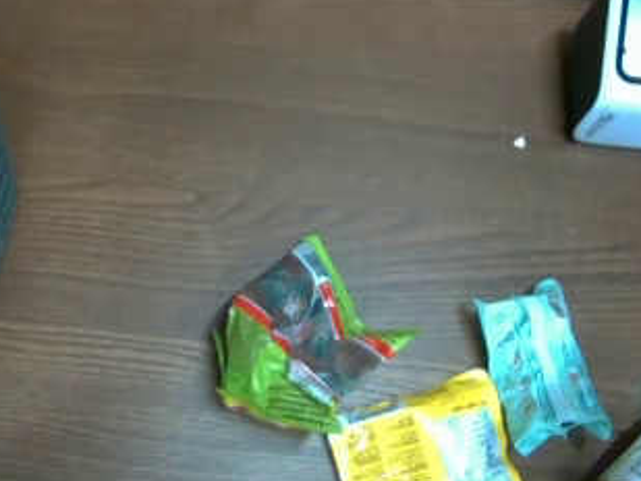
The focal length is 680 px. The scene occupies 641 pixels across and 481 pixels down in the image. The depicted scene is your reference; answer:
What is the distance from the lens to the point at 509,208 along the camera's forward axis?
60.3 cm

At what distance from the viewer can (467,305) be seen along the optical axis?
563 millimetres

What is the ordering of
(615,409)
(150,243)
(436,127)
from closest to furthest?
(150,243)
(615,409)
(436,127)

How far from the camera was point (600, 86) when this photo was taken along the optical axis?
59.4cm

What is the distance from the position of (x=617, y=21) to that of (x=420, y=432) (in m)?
0.372

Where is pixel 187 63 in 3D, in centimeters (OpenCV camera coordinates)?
(-11.7, -15.4, 58.8)

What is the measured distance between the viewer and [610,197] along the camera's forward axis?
2.059 feet

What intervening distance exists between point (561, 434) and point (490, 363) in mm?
70

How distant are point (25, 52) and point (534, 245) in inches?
18.23

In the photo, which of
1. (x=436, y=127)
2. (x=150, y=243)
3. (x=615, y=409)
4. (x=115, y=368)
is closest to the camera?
(x=115, y=368)

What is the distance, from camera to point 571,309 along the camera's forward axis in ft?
1.909

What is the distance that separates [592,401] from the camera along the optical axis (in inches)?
20.44

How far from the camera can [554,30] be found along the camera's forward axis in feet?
2.233

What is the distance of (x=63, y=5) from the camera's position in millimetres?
583

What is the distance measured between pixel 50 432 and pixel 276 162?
0.921ft

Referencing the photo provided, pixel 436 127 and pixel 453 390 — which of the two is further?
pixel 436 127

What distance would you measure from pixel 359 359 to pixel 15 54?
385mm

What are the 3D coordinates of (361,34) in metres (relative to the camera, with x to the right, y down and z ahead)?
(0.035, -0.187, 0.635)

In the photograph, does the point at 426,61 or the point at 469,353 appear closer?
the point at 469,353

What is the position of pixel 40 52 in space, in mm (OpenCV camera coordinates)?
(-241, -162, 563)

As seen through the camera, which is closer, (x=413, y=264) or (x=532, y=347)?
(x=532, y=347)

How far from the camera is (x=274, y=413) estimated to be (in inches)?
18.10

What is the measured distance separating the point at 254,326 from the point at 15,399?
0.185 metres
